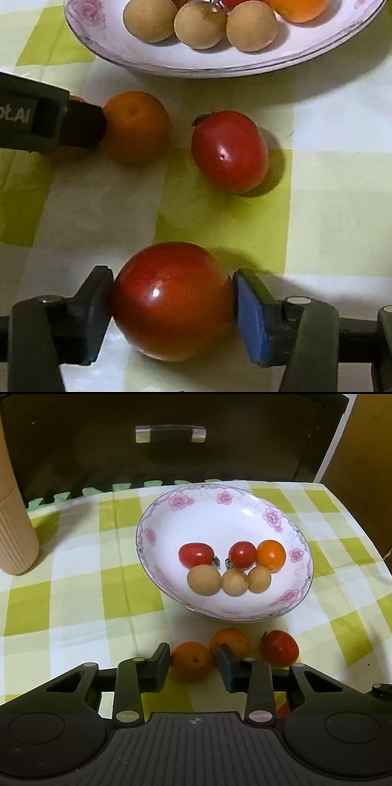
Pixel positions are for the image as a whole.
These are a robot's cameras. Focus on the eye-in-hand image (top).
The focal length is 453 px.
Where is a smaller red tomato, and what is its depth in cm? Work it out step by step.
Position in the image: (229, 150)
Edges: (212, 113), (247, 191)
Size in the image = √((247 - 212)² + (191 - 113)²) = 85 px
Real size ≈ 3.4 cm
Distance from the camera = focal length · real size / size in the image = 453 · 3.4 / 85 = 18.1 cm
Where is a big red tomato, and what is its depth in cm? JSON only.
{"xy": [171, 299], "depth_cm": 11.9}
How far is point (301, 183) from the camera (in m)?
0.182
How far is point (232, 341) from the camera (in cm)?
15.7
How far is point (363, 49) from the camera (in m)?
0.206
